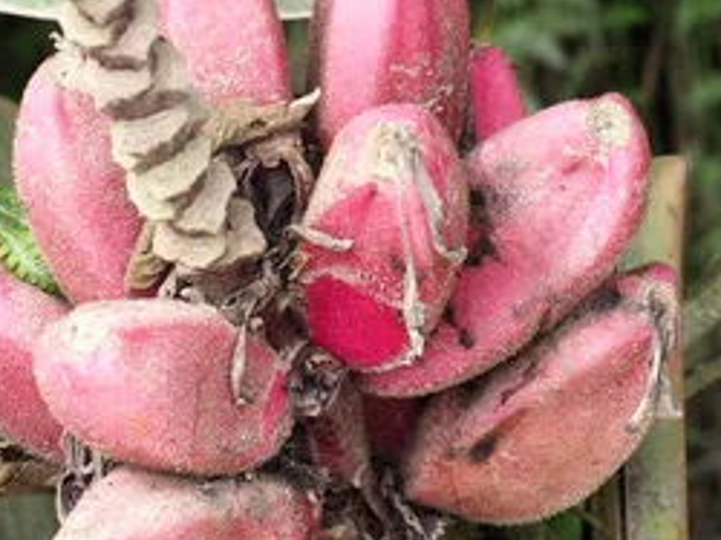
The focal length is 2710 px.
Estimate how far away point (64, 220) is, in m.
0.54
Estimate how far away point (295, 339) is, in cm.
53.9
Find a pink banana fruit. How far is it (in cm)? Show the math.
Pixel: (534, 235)
Edges: (425, 394), (627, 102)
Apparent size = sqrt((627 - 425)^2 + (394 - 102)^2) = 355 px
Real size: about 6.9 cm
Depth = focal length * real size / apparent size = 2710 * 6.9 / 355 = 52.7 cm
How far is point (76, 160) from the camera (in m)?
0.53
